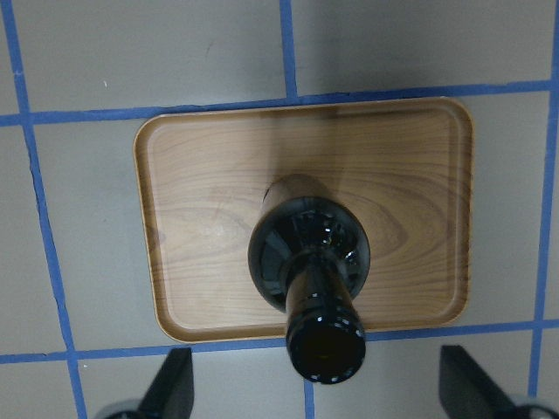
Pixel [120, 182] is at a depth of 38.1 centimeters.
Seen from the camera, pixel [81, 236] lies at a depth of 39.1 centimeters.
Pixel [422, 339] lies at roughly 42.0 centimeters from the camera.
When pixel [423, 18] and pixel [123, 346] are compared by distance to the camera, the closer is pixel [423, 18].
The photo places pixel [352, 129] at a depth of 37.4 centimeters.
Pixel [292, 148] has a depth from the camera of 37.7 centimeters.
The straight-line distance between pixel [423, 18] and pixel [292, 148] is 16.2 centimeters.
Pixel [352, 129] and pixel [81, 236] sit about 27.8 centimeters from each other.
